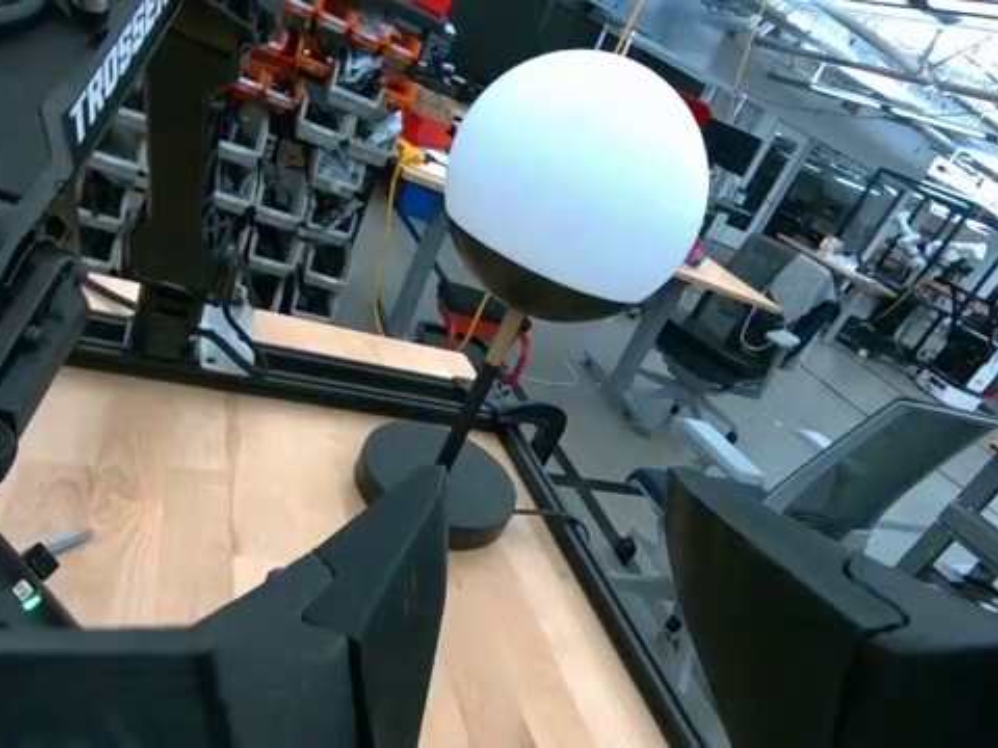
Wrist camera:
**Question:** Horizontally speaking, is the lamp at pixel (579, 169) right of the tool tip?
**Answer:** yes

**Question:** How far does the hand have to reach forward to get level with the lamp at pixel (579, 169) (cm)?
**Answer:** 37 cm

